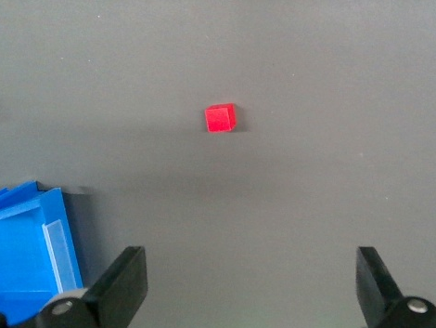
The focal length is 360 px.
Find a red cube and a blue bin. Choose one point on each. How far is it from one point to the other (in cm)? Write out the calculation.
Red cube: at (219, 118), depth ~ 53.1 cm
Blue bin: at (56, 234), depth ~ 58.6 cm
Difference in the image plane ~ 33.5 cm
Depth difference = 58.6 - 53.1 = 5.5 cm
Straight-line distance = sqrt(difference in the image plane**2 + depth difference**2) = sqrt(33.5**2 + 5.5**2) = 33.9 cm
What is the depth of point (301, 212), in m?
0.601
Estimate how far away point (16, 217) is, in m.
0.634
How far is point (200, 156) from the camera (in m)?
0.589
